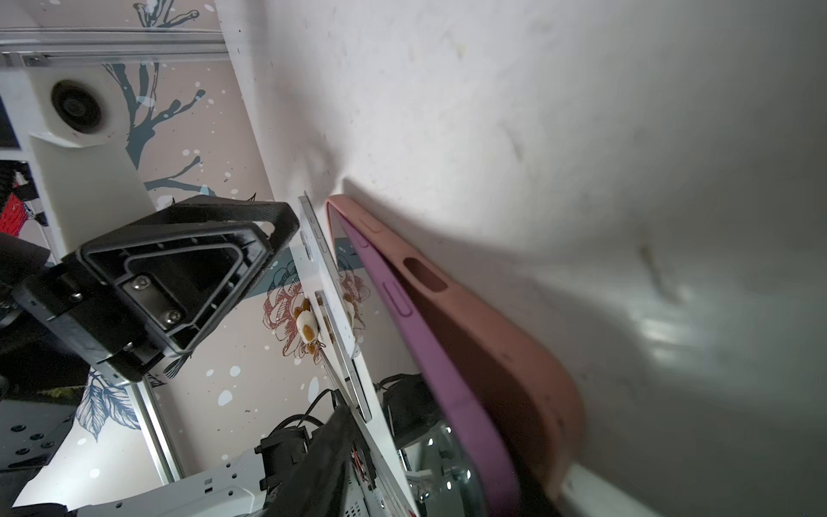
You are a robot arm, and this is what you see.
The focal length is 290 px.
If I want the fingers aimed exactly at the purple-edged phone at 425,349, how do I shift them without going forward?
Move the gripper 0.004 m right and 0.037 m up.
